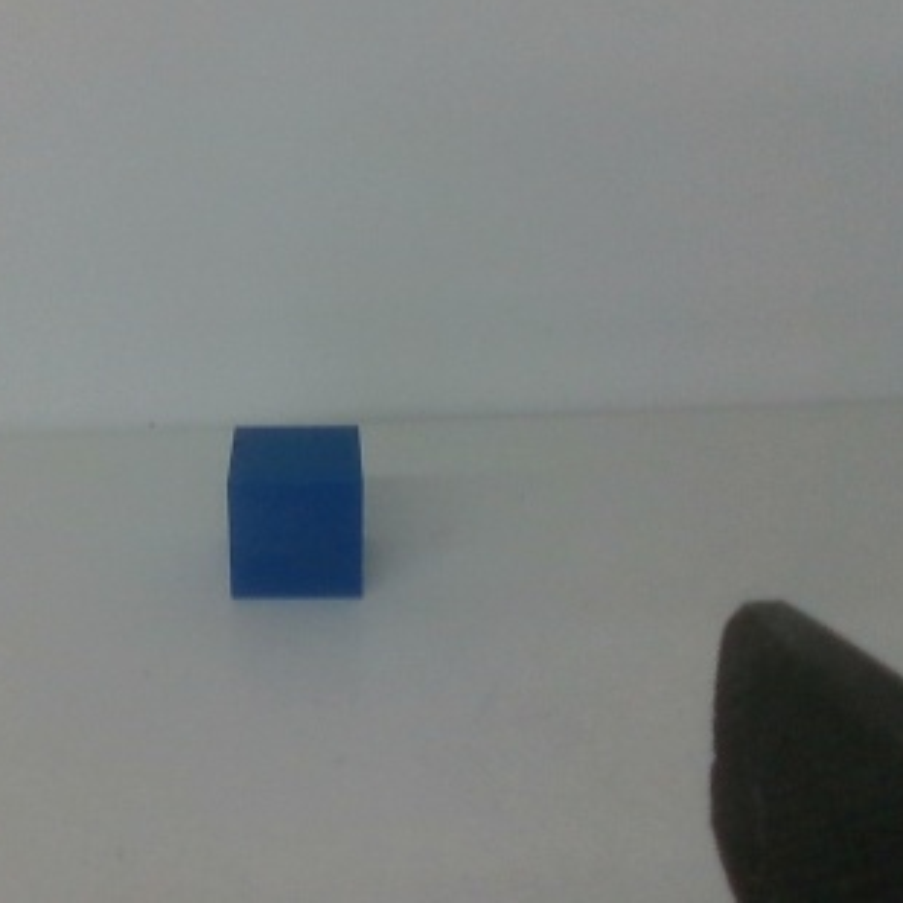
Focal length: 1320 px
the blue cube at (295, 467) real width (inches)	2.0
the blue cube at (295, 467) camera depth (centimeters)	49.3
